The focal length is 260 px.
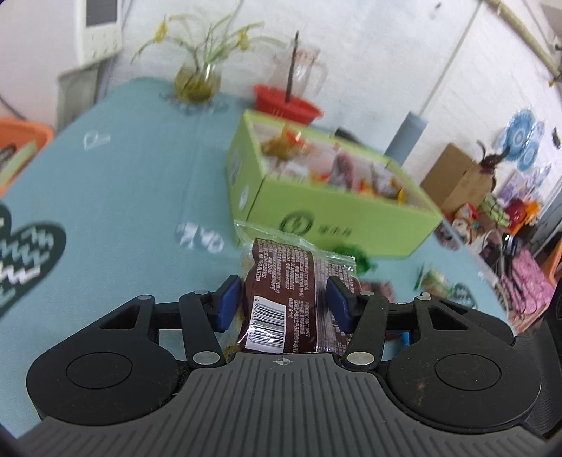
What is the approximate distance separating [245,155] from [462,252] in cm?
55.1

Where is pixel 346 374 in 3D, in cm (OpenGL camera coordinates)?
(1.5, -3.7, -5.5)

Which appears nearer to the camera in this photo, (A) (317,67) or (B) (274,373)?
(B) (274,373)

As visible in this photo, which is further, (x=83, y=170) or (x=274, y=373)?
(x=83, y=170)

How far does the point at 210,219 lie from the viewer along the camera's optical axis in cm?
28.4

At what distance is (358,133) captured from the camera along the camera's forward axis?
81.3cm

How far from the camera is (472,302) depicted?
384 millimetres

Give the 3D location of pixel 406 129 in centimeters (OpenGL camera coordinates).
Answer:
(30.9, 23.4, -59.6)

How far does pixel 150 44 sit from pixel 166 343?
71.0 centimetres

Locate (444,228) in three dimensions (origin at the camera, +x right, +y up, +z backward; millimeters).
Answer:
(389, -20, -560)

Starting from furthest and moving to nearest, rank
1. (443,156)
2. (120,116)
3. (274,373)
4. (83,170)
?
(443,156) > (120,116) > (83,170) > (274,373)

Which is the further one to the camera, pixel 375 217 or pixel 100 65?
pixel 100 65

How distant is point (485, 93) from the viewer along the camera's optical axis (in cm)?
73.6

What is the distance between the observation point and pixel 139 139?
341mm

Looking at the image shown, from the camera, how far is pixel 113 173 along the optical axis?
0.880 ft

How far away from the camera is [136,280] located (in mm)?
191

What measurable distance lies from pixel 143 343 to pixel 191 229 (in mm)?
209

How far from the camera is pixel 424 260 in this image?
0.414 m

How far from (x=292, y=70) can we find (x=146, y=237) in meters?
0.542

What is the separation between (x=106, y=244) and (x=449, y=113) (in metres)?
1.071

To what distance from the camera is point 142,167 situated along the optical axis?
29.8 cm

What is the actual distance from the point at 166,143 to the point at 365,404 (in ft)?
1.337

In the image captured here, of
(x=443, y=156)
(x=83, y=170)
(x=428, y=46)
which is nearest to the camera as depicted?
(x=83, y=170)
